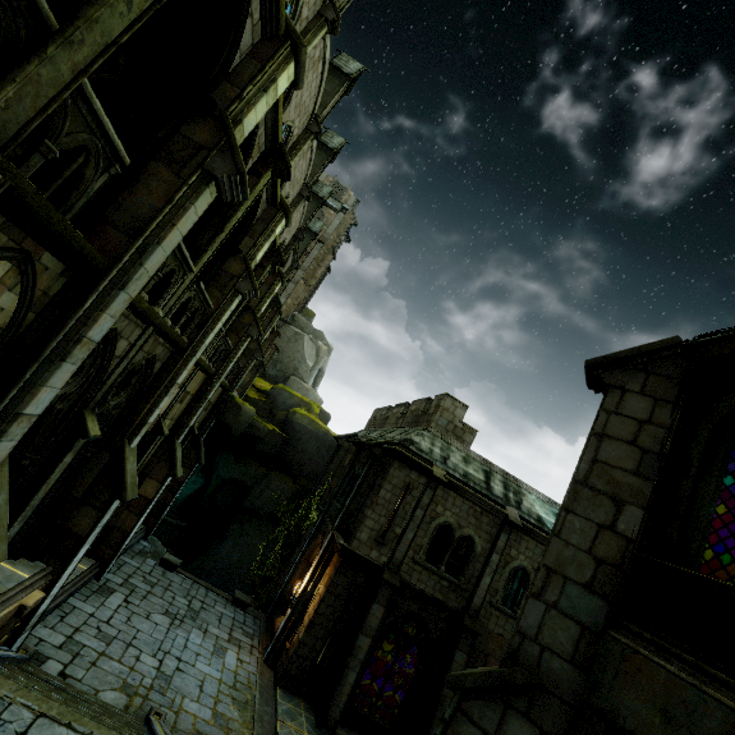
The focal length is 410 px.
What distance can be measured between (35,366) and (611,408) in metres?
7.85

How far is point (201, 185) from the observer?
267 inches

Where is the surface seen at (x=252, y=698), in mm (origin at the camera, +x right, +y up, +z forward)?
(-3917, -11231, 14351)

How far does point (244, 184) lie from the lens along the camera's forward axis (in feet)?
23.4

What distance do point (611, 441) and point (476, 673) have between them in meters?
3.09

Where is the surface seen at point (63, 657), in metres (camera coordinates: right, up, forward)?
(-8.29, -7.88, 11.46)

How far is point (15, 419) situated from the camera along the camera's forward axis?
576 cm

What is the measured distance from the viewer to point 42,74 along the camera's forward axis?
12.3 feet

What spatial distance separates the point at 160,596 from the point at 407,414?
47.2 ft

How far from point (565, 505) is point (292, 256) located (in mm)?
34764

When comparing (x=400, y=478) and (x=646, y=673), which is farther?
(x=400, y=478)

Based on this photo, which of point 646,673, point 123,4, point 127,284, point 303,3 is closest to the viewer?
point 646,673

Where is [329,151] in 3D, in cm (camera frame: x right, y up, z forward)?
(-258, 1454, 2694)

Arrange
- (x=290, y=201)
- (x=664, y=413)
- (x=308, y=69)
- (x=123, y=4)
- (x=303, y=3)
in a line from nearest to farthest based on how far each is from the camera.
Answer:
(x=123, y=4)
(x=664, y=413)
(x=303, y=3)
(x=308, y=69)
(x=290, y=201)

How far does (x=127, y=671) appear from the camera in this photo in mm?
12304

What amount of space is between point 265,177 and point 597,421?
9.29 meters

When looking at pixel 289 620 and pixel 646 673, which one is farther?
pixel 289 620

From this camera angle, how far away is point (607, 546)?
466cm

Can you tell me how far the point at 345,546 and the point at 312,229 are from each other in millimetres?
30389

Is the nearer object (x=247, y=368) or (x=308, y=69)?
(x=308, y=69)

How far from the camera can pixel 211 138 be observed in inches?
268

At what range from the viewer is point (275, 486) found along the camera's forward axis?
27462mm

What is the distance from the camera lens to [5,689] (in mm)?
7163
